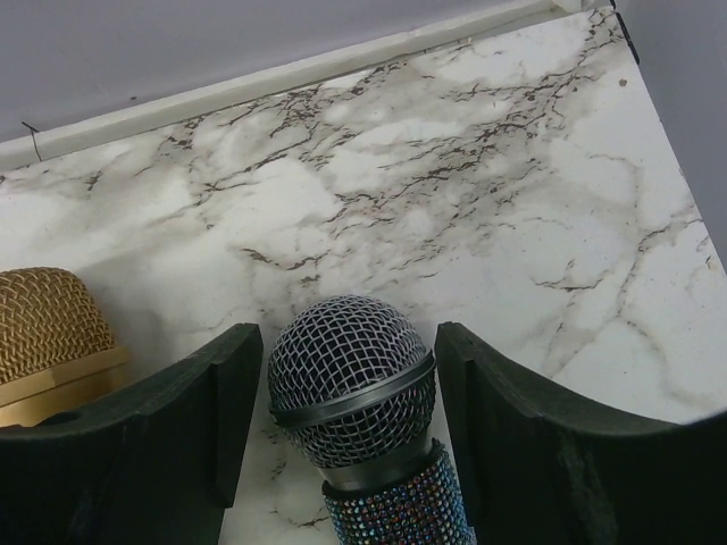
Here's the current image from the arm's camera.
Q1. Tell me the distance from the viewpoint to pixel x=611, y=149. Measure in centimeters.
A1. roughly 18.8 cm

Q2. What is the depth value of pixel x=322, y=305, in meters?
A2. roughly 0.139 m

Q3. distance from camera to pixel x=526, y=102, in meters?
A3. roughly 0.186 m

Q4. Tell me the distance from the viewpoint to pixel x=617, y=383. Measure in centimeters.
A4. roughly 17.6 cm

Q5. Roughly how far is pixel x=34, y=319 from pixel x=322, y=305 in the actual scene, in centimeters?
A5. roughly 7.6 cm

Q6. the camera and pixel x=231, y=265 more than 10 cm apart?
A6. yes

